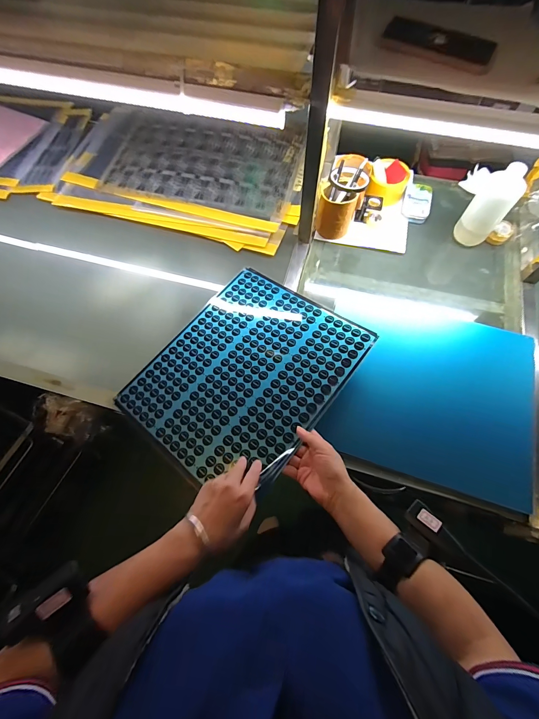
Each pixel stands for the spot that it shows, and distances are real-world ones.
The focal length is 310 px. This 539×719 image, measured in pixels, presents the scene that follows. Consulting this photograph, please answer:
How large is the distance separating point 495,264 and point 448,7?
0.489 m

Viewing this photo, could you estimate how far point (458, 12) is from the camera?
51.5cm

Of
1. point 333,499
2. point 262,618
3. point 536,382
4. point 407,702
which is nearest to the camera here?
point 407,702

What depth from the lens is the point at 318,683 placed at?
188 millimetres

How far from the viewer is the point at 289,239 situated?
0.764 metres

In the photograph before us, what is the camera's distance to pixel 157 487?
1308 mm

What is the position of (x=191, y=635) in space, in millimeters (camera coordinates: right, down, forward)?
(-56, 200, 224)

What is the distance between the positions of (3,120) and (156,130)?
0.484m

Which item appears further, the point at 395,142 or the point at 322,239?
the point at 395,142

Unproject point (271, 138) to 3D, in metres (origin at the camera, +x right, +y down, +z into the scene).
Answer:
(0.006, -0.643, 0.902)

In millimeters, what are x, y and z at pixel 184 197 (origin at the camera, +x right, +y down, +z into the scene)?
(-223, -423, 809)

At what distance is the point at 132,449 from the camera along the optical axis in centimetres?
129.0

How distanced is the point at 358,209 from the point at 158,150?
594mm

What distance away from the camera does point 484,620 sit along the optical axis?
30.8 centimetres

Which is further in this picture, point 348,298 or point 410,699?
point 348,298

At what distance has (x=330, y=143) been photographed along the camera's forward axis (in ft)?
2.703

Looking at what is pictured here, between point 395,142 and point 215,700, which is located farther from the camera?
point 395,142

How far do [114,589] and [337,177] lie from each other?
80.8 cm

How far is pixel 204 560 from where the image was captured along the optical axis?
0.361 m

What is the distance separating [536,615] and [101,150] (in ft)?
6.649

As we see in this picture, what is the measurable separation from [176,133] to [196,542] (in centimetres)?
104.4

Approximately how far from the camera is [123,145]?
90.3 centimetres

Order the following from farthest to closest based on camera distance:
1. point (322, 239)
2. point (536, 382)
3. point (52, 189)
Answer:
point (52, 189)
point (322, 239)
point (536, 382)
